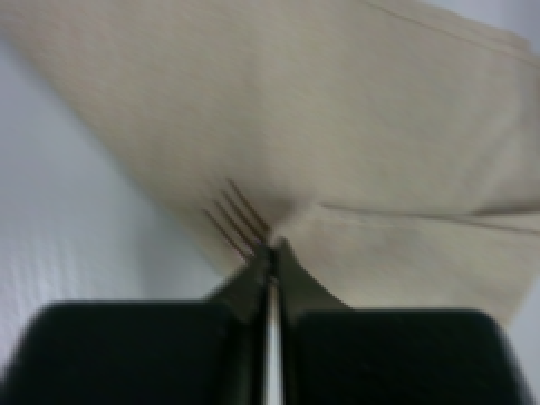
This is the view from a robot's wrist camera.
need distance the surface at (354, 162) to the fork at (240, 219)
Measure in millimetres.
I get 86 millimetres.
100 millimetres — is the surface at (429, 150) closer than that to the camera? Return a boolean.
false
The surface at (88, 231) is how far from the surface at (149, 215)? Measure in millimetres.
About 27 millimetres, straight-line.
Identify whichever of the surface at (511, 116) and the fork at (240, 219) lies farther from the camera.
The surface at (511, 116) is the more distant one.
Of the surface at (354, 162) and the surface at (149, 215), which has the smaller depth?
the surface at (149, 215)
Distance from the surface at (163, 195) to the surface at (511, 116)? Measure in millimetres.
My estimate is 302 millimetres.
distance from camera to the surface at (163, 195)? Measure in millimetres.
The depth is 161 millimetres.
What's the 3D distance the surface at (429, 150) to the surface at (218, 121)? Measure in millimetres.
approx 157 millimetres
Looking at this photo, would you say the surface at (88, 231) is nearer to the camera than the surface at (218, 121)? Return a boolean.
true
